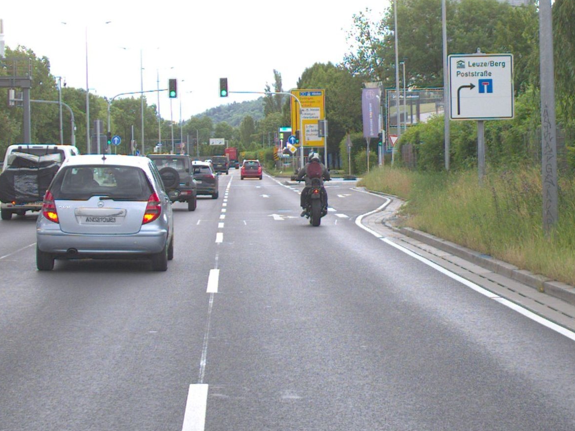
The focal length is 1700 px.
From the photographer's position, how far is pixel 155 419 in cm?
1019

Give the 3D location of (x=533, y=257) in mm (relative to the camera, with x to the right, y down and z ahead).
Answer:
(3185, 536, 21937)

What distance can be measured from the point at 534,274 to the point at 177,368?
30.5 feet

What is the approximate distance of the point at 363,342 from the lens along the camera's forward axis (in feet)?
46.9

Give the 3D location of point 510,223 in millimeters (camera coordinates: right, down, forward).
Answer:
(3361, 123, 25510)

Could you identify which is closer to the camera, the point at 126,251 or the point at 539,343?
the point at 539,343

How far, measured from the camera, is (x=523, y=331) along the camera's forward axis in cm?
1526

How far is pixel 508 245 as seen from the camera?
23.9 metres

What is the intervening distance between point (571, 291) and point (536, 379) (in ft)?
22.0

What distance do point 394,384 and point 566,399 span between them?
4.07ft

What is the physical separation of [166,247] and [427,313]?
574 centimetres

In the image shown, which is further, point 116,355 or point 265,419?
point 116,355

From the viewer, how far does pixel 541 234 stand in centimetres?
2318

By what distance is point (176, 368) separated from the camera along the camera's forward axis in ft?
41.7

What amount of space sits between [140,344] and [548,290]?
23.0 feet

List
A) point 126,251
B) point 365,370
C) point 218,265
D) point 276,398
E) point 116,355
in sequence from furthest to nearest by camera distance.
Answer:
point 218,265 > point 126,251 > point 116,355 > point 365,370 > point 276,398

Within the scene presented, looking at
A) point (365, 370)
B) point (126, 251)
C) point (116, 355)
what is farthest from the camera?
point (126, 251)

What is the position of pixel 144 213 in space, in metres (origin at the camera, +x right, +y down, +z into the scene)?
(-1.84, -0.03, 21.87)

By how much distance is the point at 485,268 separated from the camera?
23673 millimetres

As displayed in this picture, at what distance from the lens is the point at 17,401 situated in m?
10.9

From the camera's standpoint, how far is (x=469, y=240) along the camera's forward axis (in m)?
28.3

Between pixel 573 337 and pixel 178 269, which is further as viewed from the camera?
pixel 178 269

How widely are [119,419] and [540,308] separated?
8.31m
